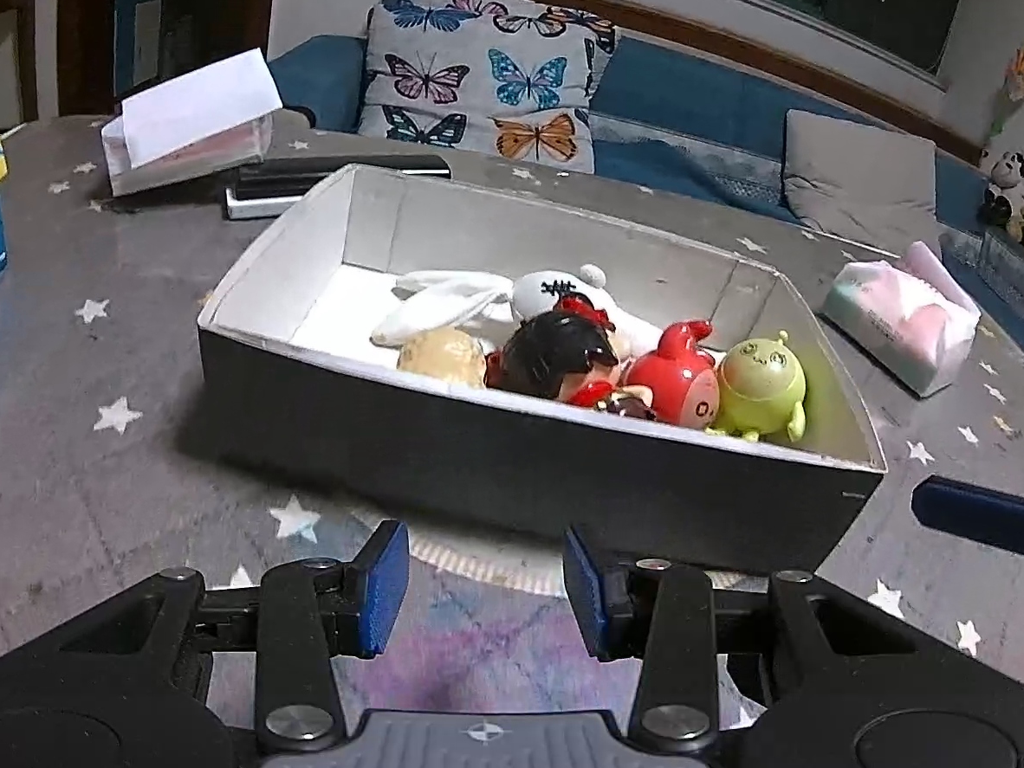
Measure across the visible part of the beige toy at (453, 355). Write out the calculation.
Physical size ≈ 3.5 cm
Endpoints: (405, 343), (485, 364)
Apparent size = √((485 − 405)² + (364 − 343)²) = 83 px
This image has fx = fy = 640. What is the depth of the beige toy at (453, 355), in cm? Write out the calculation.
Depth = focal length × physical size / apparent size = 640 × 3.5 / 83 = 27.0 cm
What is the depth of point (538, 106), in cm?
150.7
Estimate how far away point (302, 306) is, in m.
0.325
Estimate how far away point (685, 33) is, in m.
1.920
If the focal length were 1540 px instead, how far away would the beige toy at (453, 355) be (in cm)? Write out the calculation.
Depth = focal length × physical size / apparent size = 1540 × 3.5 / 83 = 64.9 cm
